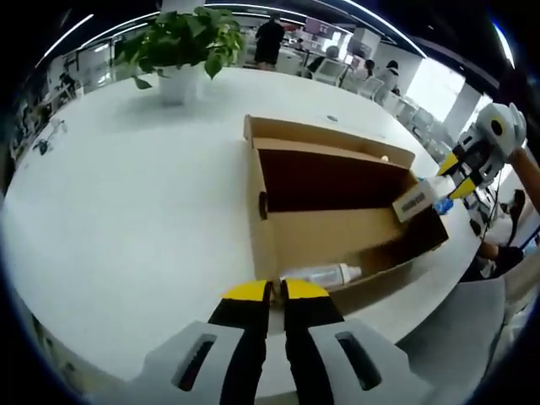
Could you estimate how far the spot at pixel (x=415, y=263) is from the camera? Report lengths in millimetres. 249 mm
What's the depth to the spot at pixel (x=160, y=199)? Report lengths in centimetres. 22.1 cm
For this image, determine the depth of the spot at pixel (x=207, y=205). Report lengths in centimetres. 23.5 cm
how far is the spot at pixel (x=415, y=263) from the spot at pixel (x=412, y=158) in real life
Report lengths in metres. 0.206 m
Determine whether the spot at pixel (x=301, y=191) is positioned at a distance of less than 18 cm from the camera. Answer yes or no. no
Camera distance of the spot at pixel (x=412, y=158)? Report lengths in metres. 0.271 m
